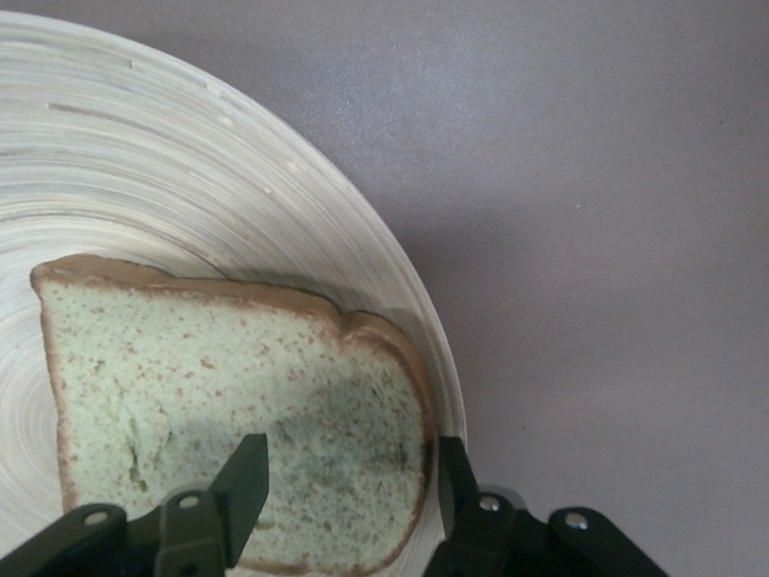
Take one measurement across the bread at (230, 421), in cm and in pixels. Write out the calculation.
Actual span ≈ 13.6 cm
Edges: (54, 392), (429, 455)
Span in the image = √((429 − 54)² + (455 − 392)²) = 380 px
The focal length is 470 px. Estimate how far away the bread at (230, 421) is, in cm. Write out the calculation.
Depth = focal length × actual span ÷ span in the image = 470 × 13.6 ÷ 380 = 16.8 cm
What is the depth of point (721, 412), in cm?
21.4
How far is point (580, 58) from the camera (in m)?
0.182
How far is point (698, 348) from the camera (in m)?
0.207
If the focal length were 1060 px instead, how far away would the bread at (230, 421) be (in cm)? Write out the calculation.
Depth = focal length × actual span ÷ span in the image = 1060 × 13.6 ÷ 380 = 37.9 cm
